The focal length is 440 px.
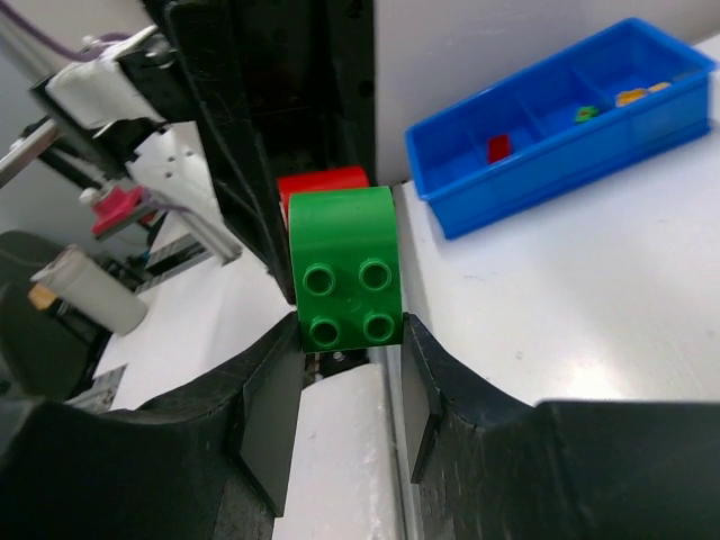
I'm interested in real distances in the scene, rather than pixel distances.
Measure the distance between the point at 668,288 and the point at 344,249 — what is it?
408mm

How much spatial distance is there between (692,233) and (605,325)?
0.13 meters

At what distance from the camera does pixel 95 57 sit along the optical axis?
0.39m

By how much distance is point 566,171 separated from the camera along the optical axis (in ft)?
1.76

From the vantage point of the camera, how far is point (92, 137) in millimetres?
459

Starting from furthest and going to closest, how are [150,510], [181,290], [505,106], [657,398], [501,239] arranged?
[181,290] → [505,106] → [501,239] → [657,398] → [150,510]

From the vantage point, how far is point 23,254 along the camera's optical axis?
2.34m

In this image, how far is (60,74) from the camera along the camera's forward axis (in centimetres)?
40.9

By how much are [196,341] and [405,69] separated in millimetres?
560

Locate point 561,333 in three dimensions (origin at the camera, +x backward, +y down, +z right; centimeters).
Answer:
(-43.7, 6.6, 19.1)

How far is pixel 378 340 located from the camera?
0.13 meters

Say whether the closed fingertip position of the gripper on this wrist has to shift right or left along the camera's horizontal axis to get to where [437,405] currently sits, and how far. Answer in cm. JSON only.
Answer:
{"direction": "right", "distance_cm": 1.7}

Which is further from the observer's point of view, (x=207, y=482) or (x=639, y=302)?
(x=639, y=302)

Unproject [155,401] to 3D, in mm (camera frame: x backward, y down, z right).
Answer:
(-76, 23, -37)

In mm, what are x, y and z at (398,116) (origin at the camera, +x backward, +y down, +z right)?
(-736, -251, 48)

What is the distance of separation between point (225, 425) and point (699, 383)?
41.0cm

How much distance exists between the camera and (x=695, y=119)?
0.49m

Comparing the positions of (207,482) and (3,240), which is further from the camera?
(3,240)

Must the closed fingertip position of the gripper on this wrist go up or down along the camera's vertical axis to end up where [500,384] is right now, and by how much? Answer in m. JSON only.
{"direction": "down", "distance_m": 0.097}

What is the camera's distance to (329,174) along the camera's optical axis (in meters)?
0.19

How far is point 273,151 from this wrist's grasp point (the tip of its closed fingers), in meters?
0.11

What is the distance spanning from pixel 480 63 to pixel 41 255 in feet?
8.67

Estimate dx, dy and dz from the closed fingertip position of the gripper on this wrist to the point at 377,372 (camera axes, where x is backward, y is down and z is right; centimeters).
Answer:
(-36.0, 10.3, 1.5)

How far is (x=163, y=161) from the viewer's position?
1.610 feet

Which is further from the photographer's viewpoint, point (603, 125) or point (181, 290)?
point (181, 290)

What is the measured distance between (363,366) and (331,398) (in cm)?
5.4

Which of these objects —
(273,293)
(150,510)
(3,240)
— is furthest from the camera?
(3,240)
